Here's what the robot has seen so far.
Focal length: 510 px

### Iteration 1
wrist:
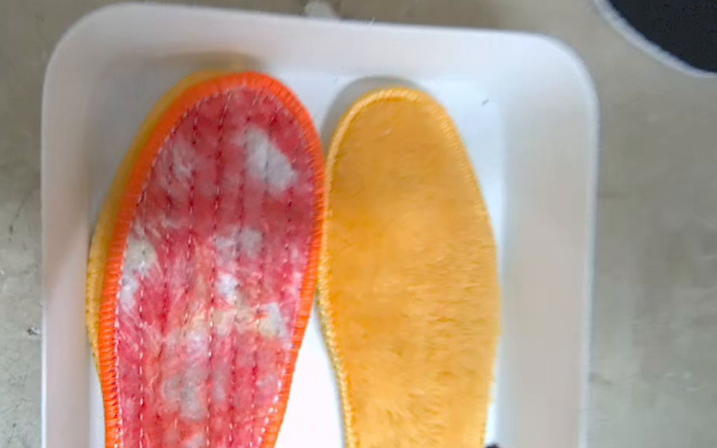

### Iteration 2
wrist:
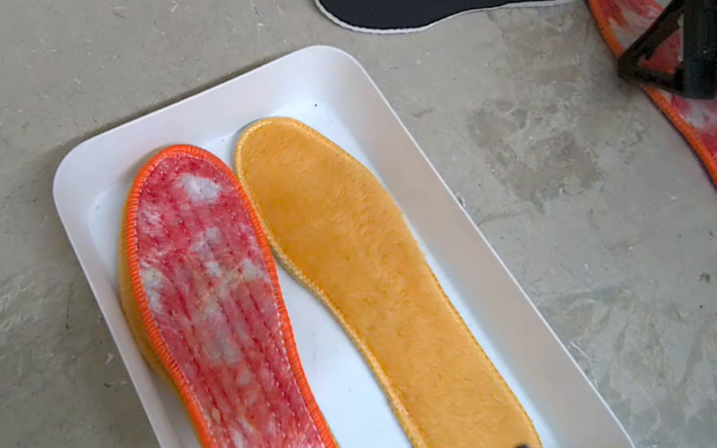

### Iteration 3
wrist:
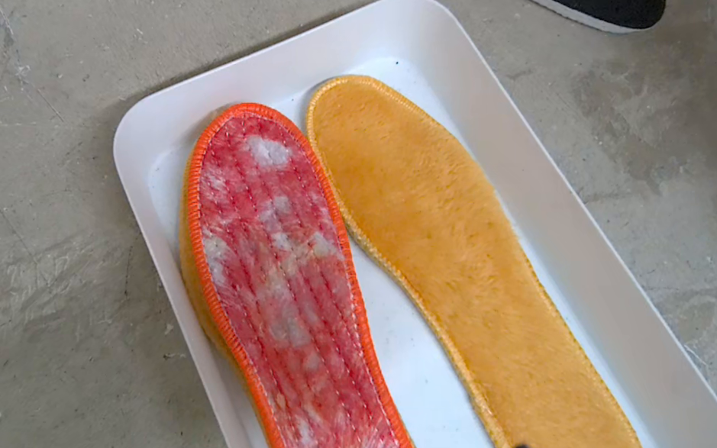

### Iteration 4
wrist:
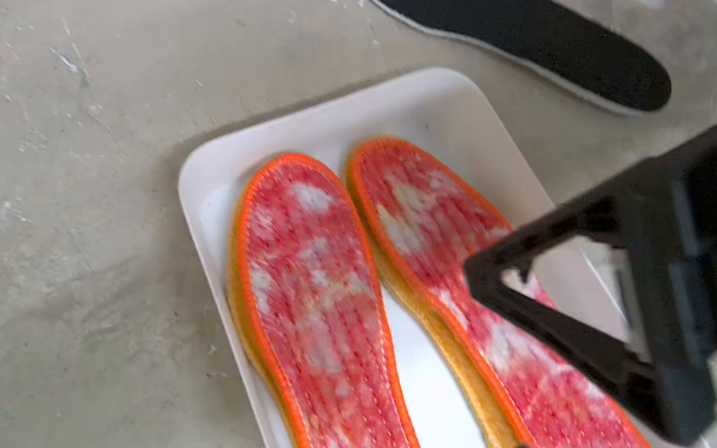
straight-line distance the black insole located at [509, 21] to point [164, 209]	11.0 in.
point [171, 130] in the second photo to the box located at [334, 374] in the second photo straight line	6.0 in.
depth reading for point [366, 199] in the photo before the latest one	10.5 in.
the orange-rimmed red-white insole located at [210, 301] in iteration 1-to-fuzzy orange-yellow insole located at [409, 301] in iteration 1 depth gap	1.6 in.
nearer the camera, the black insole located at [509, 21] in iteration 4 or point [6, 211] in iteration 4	Point [6, 211] in iteration 4.
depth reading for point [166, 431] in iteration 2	8.3 in.
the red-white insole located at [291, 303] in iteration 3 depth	9.1 in.
